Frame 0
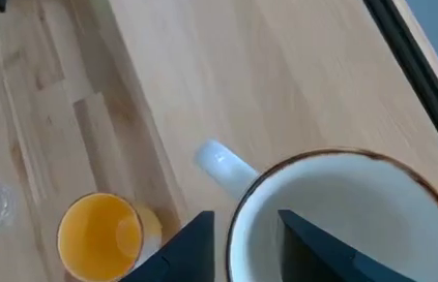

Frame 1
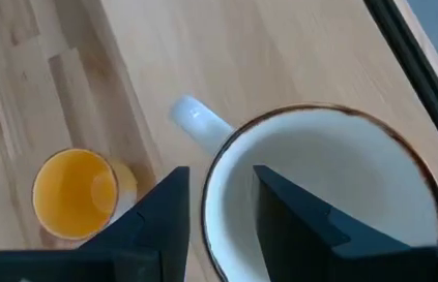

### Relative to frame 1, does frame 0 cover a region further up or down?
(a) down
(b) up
b

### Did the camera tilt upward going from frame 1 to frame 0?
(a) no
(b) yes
b

